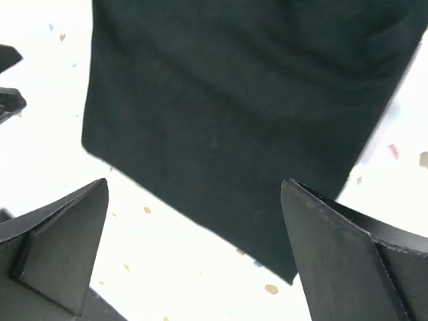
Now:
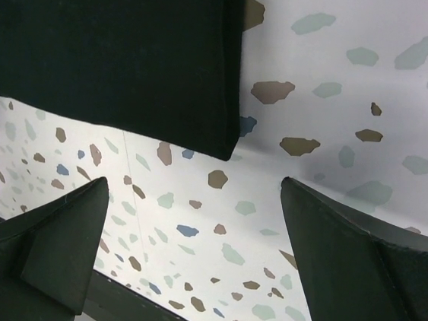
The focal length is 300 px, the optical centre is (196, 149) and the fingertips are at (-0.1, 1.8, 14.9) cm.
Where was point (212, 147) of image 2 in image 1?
[281, 268]
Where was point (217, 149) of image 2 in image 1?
[284, 271]
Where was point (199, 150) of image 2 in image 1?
[268, 265]
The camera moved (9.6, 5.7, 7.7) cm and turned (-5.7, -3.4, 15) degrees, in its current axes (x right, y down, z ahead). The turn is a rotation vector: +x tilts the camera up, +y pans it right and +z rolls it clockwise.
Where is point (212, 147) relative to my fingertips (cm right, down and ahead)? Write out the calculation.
Same point in image 1: (281, 268)
Lens distortion: small
Without the rotation = (281, 268) rotated by (5.7, 3.4, -15) degrees = (322, 209)
Parallax in x = 322 - 212 = 110 px
Pixels from centre = 322 - 196 = 126 px
Depth = (focal length * move right - pixels from centre * move ahead) / parallax = (300 * 9.6 - 126 * 7.7) / 110 = (2880 - 970.2) / 110 = 1909.8 / 110 = 17.4 cm
Right of the camera = (x - centre x) * depth / focal length = (212 - 196) * 17.4 / 300 = 0.9 cm
Down from the camera = (y - centre y) * depth / focal length = (147 - 149) * 17.4 / 300 = -0.1 cm
From the fingertips = (right, down, depth) - fingertips = (0.9, -0.1, 17.4) - (-0.1, 1.8, 14.9) = (1.0, -1.9, 2.5) cm
If I closed now, would that point be between the fingertips? no
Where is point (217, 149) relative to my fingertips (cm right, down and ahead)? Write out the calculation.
Same point in image 1: (284, 271)
Lens distortion: small
Without the rotation = (284, 271) rotated by (5.7, 3.4, -15) degrees = (325, 211)
Parallax in x = 325 - 217 = 108 px
Pixels from centre = 325 - 196 = 129 px
Depth = (focal length * move right - pixels from centre * move ahead) / parallax = (300 * 9.6 - 129 * 7.7) / 108 = (2880 - 993.3) / 108 = 1886.7 / 108 = 17.5 cm
Right of the camera = (x - centre x) * depth / focal length = (217 - 196) * 17.5 / 300 = 1.2 cm
Down from the camera = (y - centre y) * depth / focal length = (149 - 149) * 17.5 / 300 = 0.0 cm
From the fingertips = (right, down, depth) - fingertips = (1.2, 0.0, 17.5) - (-0.1, 1.8, 14.9) = (1.3, -1.8, 2.6) cm
If I closed now, would that point be between the fingertips? no
